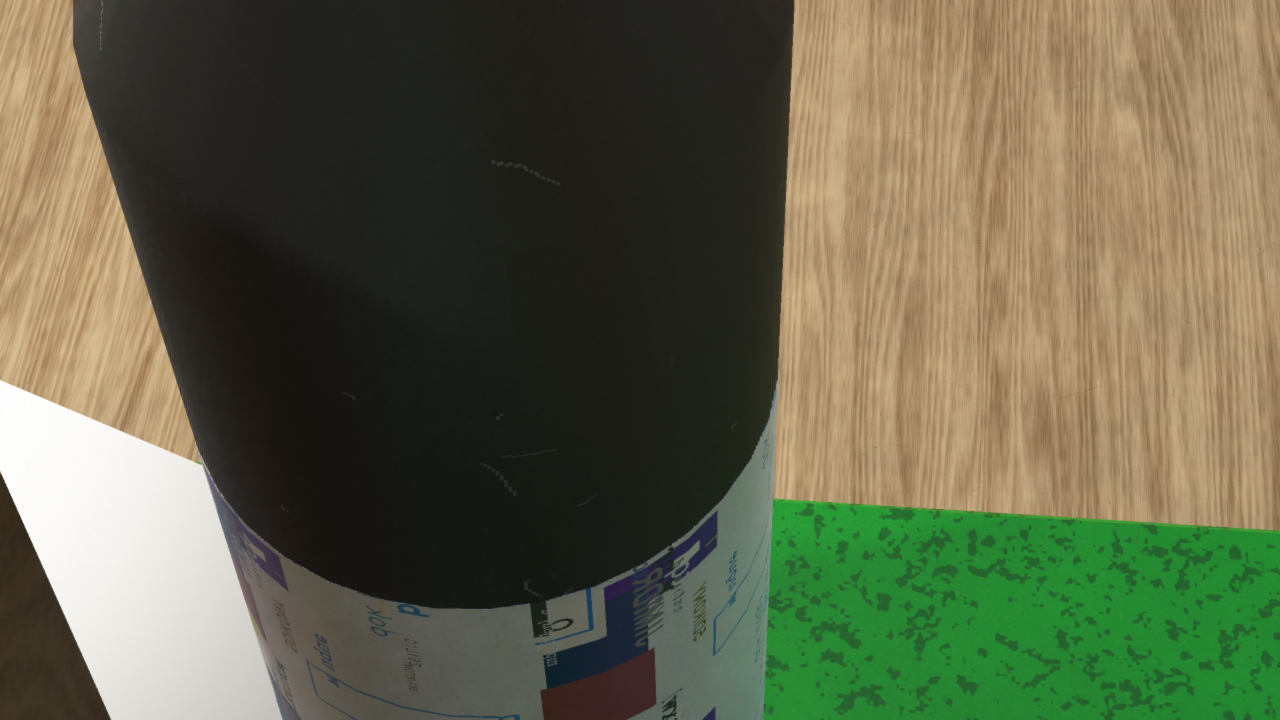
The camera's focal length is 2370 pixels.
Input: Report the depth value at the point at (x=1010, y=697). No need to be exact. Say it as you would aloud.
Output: four hundred ninety-two millimetres
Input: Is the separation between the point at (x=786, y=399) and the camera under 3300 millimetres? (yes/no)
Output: yes
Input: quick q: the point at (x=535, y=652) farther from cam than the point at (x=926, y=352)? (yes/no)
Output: no
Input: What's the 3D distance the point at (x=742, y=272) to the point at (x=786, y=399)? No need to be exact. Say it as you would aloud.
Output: one thousand one hundred sixty-nine millimetres
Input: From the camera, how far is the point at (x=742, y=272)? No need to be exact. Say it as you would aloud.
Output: two hundred ninety-nine millimetres
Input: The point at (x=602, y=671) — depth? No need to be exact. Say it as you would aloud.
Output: three hundred forty-nine millimetres
